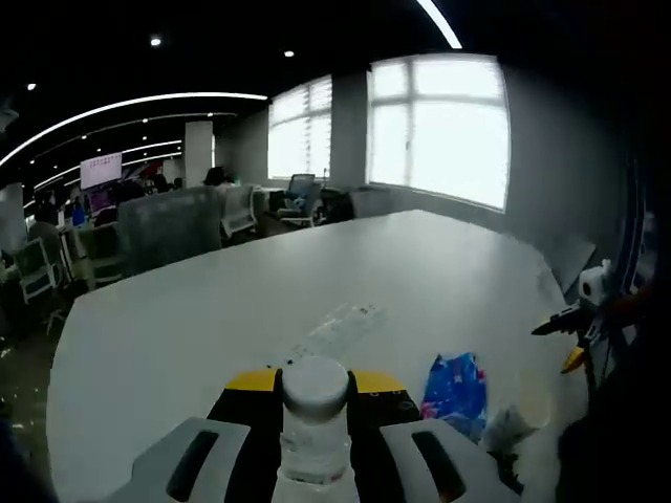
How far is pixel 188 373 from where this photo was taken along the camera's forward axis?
0.933 ft

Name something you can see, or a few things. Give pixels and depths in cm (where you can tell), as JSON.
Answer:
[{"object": "clear water bottle", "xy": [314, 423]}, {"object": "blue packet", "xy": [457, 386], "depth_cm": 23.7}]

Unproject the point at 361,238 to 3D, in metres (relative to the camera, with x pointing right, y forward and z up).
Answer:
(0.118, 0.794, 0.090)

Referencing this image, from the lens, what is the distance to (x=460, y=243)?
29.56 inches

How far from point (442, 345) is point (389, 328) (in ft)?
0.340

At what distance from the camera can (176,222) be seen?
0.717 m

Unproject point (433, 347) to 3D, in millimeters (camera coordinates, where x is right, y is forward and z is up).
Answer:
(178, 328, -142)

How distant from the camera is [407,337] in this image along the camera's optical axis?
0.356 meters

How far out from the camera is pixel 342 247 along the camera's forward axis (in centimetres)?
72.2

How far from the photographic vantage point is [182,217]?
28.74 inches

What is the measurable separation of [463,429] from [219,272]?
0.661m

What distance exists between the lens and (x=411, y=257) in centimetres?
64.1

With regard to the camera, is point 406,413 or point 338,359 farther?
point 338,359

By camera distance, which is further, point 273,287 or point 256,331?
point 273,287

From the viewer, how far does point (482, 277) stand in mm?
520

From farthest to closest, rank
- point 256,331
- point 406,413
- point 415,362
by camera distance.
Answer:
1. point 256,331
2. point 415,362
3. point 406,413

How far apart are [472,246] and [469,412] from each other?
69.3 centimetres

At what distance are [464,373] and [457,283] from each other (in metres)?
0.297
